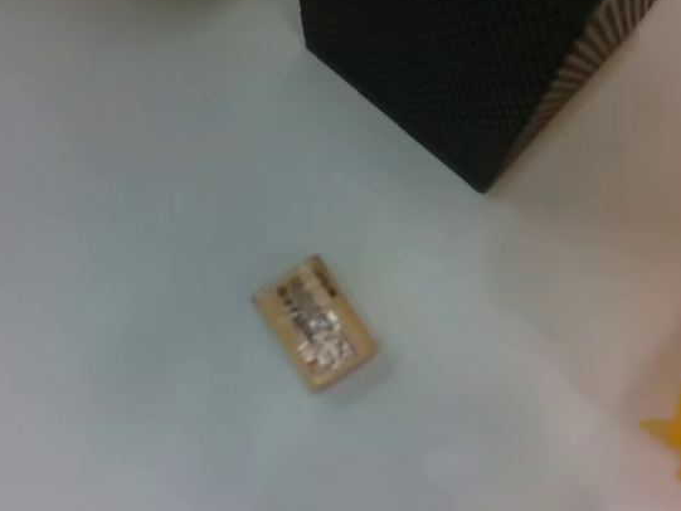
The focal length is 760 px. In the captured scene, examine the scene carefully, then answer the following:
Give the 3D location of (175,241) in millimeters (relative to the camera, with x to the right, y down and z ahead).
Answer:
(-48, -4, 223)

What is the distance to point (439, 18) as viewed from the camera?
0.158 metres

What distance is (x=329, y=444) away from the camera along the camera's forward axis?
210 mm

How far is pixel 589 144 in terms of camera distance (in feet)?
0.744

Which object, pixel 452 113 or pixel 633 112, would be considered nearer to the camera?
pixel 452 113

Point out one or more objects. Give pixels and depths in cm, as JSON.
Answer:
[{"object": "pen holder", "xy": [470, 58], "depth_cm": 16.4}, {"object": "eraser", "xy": [315, 322], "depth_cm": 20.5}]

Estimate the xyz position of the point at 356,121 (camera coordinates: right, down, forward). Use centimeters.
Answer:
(0.5, -4.0, 22.9)

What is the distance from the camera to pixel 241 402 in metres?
0.213

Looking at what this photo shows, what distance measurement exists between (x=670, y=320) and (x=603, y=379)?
0.083ft

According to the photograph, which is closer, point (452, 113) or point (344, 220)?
point (452, 113)

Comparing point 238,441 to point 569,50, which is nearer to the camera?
point 569,50

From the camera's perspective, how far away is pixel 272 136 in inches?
9.01

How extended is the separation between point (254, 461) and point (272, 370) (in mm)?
25

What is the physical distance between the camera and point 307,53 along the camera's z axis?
0.768 feet

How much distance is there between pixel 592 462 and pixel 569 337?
34mm

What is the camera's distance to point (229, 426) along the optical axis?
0.694 feet

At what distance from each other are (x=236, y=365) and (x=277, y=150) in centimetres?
6.5

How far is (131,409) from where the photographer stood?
0.213 meters
